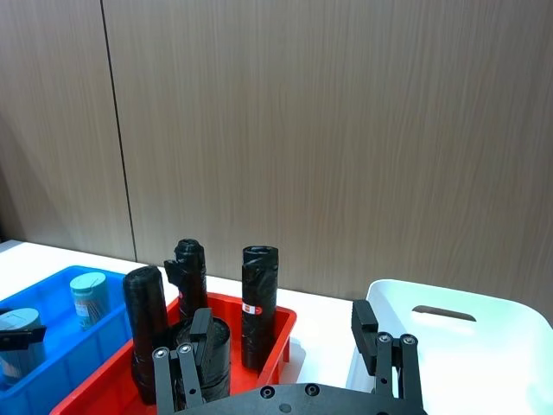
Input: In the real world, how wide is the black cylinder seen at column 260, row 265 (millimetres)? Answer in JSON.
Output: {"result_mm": 42}
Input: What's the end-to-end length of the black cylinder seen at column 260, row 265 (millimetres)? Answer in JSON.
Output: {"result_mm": 161}
